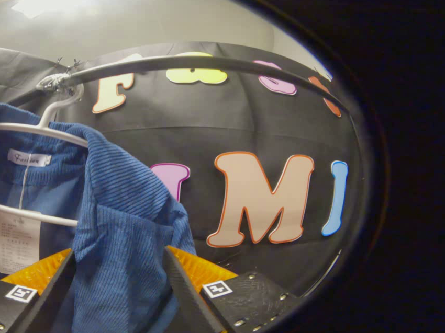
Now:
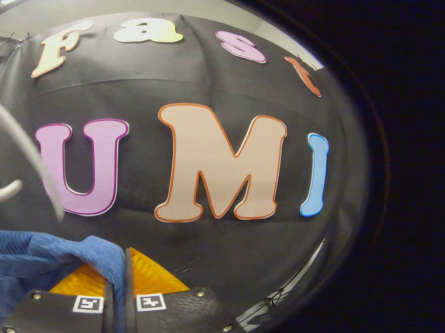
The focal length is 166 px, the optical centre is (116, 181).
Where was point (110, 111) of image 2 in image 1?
[172, 155]
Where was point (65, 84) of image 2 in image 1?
[130, 125]
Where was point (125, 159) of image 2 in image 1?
[187, 197]
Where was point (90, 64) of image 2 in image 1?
[151, 106]
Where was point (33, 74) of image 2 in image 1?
[94, 110]
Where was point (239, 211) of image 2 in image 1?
[273, 236]
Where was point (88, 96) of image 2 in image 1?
[153, 140]
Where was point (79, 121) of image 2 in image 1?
[146, 163]
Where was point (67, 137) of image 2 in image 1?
hidden
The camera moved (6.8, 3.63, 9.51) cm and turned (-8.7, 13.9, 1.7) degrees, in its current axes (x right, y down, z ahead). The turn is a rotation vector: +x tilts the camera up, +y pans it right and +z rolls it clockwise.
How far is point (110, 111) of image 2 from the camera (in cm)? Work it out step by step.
Same point in image 1: (172, 155)
Lens distortion: too large to triangulate
Depth ≈ 38.6 cm
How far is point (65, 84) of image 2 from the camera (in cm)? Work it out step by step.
Same point in image 1: (130, 125)
Lens distortion: too large to triangulate
Depth ≈ 42.2 cm
